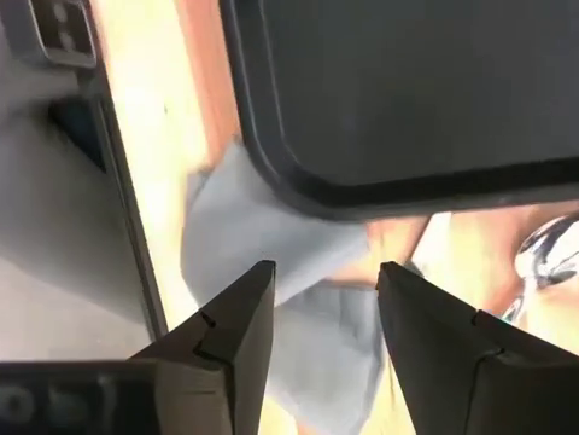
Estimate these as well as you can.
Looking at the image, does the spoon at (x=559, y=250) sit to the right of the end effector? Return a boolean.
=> True
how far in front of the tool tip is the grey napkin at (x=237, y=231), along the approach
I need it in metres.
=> 0.175
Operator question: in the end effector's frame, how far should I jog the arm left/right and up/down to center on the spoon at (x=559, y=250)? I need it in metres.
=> right 0.153; down 0.050
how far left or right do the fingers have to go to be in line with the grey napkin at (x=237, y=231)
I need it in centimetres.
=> left 5.5
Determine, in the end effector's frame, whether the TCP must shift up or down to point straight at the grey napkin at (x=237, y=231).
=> down
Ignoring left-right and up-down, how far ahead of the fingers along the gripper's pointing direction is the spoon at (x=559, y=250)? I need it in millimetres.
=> 125
